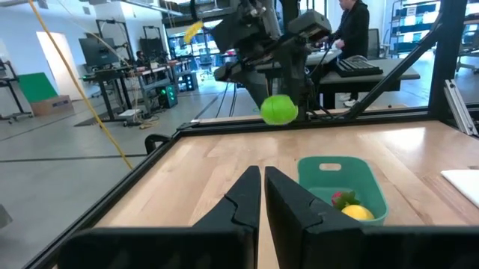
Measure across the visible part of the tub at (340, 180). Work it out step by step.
Physical size ≈ 13.8 cm
Edges: (301, 159), (385, 202)
Size in the image = √((385 - 301)² + (202 - 159)²) = 94 px
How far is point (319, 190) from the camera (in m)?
0.399
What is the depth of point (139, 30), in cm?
469.3
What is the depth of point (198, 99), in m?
4.658
